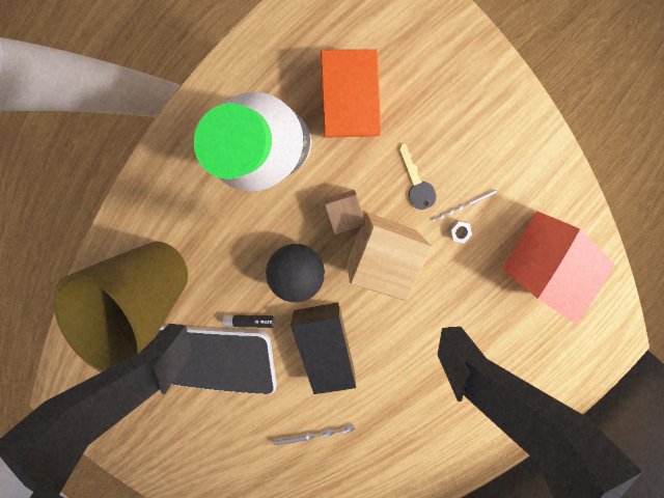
Is it the block @ 387,257 or the box @ 324,348 that's closer to the camera? Answer in a sentence. -> For the block @ 387,257 versus the box @ 324,348, closer to the camera is the block.
I'm trying to tell which is farther from the camera, the ball @ 295,273 or the bottle @ 250,140. Answer in a sentence. -> Seen from the camera, of the ball @ 295,273 and the bottle @ 250,140 the further one is the ball.
Can you tell me whether the battery @ 249,321 or the cube @ 344,212 is closer to the camera? Answer in a sentence. -> Between the battery @ 249,321 and the cube @ 344,212, the one more in the foreground is the cube.
The key @ 418,187 further away than point 611,437? Answer yes or no. -> no
Give me the range from the camera to point 253,16. Answer in a sentence. -> From the viewpoint of this photo, point 253,16 is 191 millimeters away.
Tell me the distance from the viewpoint to point 450,217. Answer in a sentence. -> The camera sees point 450,217 at a depth of 240 millimeters.
